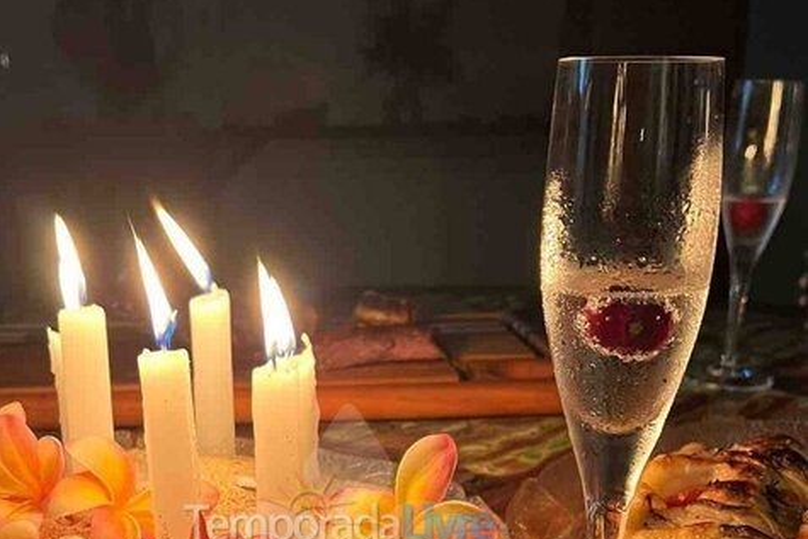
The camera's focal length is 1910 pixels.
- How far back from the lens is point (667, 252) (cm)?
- Its depth is about 57.8 cm.
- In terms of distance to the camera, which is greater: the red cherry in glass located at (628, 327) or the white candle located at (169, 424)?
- The white candle is the farther one.
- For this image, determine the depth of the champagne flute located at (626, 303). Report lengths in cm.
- It's 57.8 cm away.
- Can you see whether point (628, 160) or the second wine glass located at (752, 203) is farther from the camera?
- Looks like the second wine glass located at (752, 203).
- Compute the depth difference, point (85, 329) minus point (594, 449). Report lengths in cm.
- 18.6 cm.
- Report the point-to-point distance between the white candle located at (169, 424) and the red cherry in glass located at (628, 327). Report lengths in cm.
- 20.7 cm
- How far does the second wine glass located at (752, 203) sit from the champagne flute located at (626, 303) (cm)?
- Just about 56.2 cm.
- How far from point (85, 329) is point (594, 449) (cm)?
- Around 27.0 cm, point to point.
